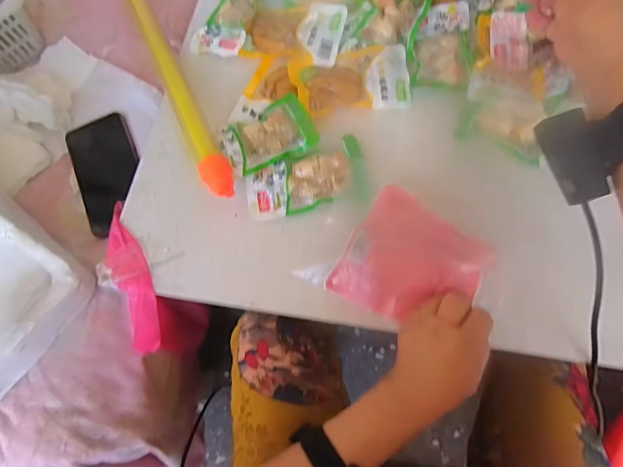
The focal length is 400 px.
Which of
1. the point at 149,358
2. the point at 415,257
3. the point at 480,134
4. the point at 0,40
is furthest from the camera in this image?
the point at 0,40

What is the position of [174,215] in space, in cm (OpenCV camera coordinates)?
(-14.5, -1.9, 44.3)

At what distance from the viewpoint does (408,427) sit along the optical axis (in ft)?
1.044

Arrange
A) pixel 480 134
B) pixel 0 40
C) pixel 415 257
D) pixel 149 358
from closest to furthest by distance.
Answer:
pixel 415 257 < pixel 480 134 < pixel 149 358 < pixel 0 40

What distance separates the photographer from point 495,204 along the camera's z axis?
1.378ft

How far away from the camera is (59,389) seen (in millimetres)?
438

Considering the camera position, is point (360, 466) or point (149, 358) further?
point (149, 358)

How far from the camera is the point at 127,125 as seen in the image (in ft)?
1.777

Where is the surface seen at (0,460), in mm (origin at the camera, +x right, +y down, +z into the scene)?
(-314, 230, 427)

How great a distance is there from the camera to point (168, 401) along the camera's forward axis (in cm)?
52.0

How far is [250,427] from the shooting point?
1.297 feet

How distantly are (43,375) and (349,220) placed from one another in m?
0.364

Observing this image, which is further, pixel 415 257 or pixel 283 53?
pixel 283 53

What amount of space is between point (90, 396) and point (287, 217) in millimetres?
281

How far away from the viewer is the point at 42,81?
0.570m

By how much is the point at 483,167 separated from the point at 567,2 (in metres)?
0.160

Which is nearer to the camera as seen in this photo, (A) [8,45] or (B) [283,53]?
(B) [283,53]

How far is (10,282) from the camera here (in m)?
0.434

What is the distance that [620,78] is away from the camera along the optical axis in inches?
11.51

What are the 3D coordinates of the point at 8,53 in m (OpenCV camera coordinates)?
(-0.405, -0.242, 0.566)

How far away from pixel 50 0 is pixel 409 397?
0.751 metres

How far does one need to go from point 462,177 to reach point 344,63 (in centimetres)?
20.0

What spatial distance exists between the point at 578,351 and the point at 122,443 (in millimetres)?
467
